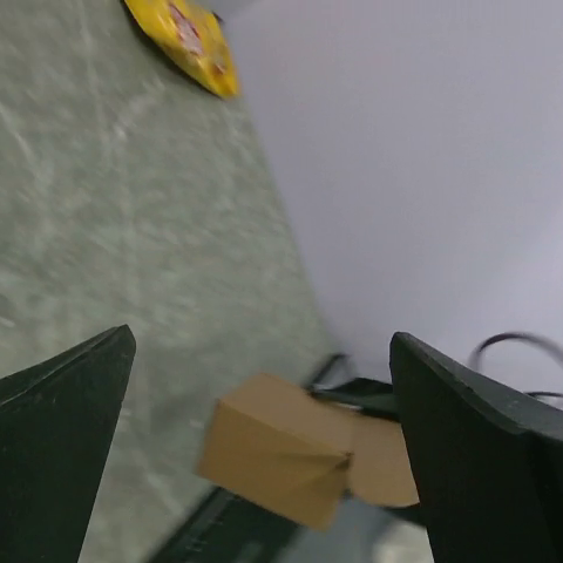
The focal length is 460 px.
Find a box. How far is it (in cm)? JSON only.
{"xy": [287, 450], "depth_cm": 31.1}
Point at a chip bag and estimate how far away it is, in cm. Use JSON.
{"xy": [183, 28], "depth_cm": 67.6}
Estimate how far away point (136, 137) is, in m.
0.58
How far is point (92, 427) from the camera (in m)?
0.12
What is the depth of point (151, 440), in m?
0.48
